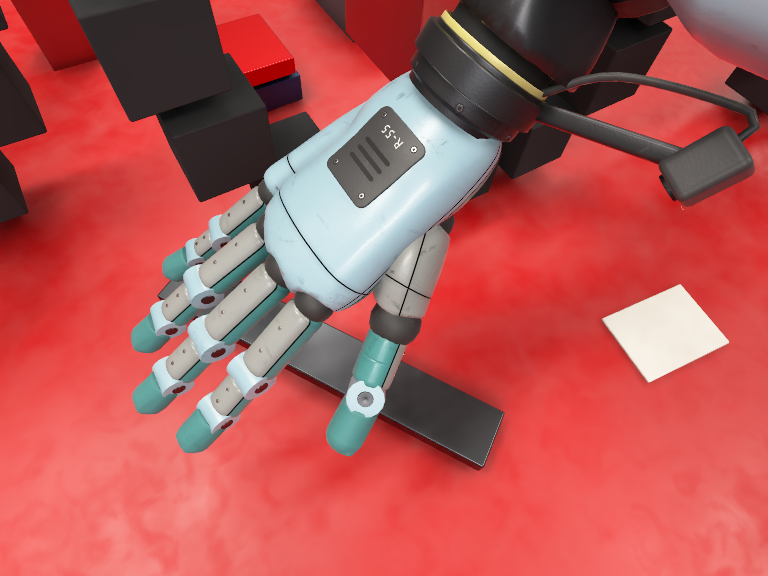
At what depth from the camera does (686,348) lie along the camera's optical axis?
1.490 ft

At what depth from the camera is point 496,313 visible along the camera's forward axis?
466 millimetres

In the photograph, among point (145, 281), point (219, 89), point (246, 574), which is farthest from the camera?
point (145, 281)

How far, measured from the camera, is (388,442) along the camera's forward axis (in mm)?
401

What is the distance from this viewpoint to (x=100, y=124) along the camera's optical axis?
0.56 m

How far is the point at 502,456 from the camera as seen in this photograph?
40.0 centimetres

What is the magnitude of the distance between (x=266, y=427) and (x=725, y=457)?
0.39 meters

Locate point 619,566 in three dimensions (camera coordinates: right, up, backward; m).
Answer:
(0.177, -0.210, -0.364)

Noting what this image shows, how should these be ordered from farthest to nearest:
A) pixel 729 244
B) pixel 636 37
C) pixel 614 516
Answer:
1. pixel 729 244
2. pixel 636 37
3. pixel 614 516

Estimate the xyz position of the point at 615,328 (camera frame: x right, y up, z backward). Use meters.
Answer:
(0.221, -0.039, -0.461)

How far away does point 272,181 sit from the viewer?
253mm

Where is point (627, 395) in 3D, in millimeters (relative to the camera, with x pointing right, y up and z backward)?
(217, -96, -432)

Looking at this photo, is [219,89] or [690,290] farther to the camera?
[690,290]

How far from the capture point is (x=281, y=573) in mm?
351

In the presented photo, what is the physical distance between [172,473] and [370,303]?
0.22m

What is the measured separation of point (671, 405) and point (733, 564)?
0.403 feet

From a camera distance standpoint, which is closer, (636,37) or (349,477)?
(349,477)

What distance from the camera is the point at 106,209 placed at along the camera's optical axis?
1.653 feet

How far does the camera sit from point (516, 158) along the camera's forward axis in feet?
1.61

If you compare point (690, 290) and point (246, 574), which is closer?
point (246, 574)

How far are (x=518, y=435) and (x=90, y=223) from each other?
46.3 centimetres

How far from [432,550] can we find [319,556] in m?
0.08

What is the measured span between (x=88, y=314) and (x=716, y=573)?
56.2 centimetres
